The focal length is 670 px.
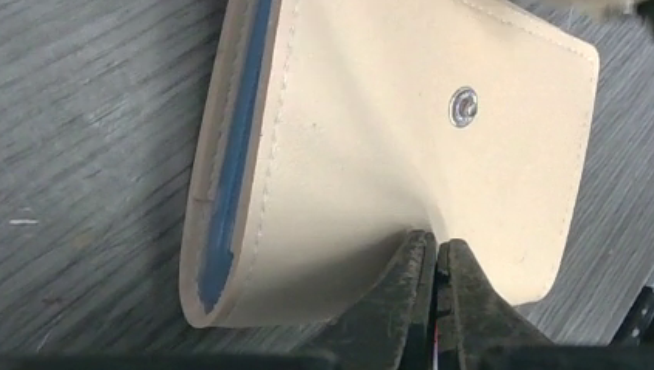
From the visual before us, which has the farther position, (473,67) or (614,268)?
(614,268)

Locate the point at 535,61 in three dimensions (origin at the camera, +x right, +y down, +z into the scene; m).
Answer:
(0.051, -0.030, 0.157)

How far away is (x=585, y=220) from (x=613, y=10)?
0.382 ft

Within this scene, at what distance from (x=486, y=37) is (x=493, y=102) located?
0.015 metres

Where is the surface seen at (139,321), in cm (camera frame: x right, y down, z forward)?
(-3.2, 2.4, 12.5)

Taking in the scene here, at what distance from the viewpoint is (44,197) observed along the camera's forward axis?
0.373 ft

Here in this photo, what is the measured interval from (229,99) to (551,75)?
0.083 metres

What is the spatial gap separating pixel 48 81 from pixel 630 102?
7.79 inches

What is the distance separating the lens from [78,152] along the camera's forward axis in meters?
0.116

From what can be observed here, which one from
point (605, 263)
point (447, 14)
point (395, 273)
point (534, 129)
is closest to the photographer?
point (395, 273)

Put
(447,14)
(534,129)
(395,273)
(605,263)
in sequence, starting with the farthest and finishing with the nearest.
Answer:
(605,263)
(534,129)
(447,14)
(395,273)

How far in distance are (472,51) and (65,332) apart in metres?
0.095

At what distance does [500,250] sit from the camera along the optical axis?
16.1 centimetres

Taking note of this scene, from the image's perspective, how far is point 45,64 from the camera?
11.2cm

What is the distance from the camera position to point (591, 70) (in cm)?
16.9

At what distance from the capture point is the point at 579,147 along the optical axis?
171mm

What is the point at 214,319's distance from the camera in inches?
4.74

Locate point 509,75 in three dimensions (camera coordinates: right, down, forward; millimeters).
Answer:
(43, -26, 152)

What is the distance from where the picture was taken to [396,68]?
0.433 ft

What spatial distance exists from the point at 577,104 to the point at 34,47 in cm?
12.4

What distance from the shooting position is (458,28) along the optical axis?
0.461ft

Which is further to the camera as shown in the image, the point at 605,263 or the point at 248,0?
the point at 605,263

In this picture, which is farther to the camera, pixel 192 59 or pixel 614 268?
pixel 614 268
